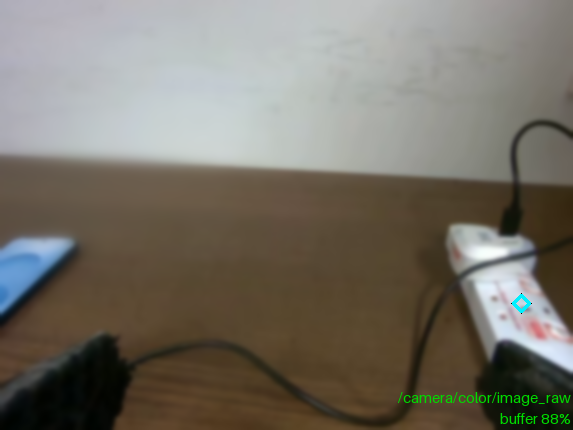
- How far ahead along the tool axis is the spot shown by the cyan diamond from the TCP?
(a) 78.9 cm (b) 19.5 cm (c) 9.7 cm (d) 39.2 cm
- (b)
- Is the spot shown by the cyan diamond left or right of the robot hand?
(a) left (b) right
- (b)
